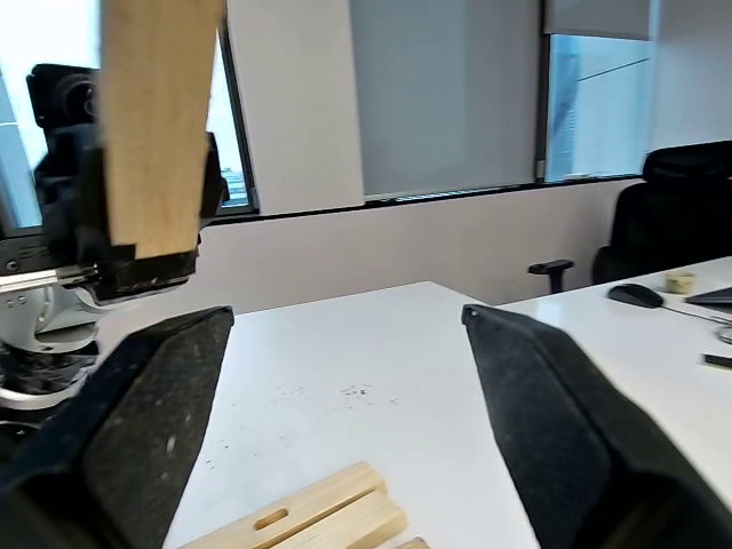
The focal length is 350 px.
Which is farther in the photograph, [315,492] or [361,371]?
[361,371]

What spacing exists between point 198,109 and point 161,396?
78 millimetres

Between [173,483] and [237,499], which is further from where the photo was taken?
[237,499]

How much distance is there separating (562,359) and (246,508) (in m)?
0.368

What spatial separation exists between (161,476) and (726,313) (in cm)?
93.9

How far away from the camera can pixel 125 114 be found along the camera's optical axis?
3.52 inches

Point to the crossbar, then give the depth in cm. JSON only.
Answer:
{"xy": [154, 114], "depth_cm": 9.3}

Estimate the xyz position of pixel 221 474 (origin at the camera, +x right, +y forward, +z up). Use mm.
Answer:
(-153, 383, -198)

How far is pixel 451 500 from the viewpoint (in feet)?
1.073

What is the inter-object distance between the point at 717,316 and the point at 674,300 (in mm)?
98

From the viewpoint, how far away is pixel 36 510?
1.75 inches

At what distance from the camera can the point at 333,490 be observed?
0.344m

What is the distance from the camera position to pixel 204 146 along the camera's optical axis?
0.106 m

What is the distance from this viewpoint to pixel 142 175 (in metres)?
0.102

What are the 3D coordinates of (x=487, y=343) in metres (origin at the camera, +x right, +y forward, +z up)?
(0.032, 0.088, -0.013)

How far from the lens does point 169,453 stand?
6.8 cm

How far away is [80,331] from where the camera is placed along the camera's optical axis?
237 mm

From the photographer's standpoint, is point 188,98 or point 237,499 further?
point 237,499
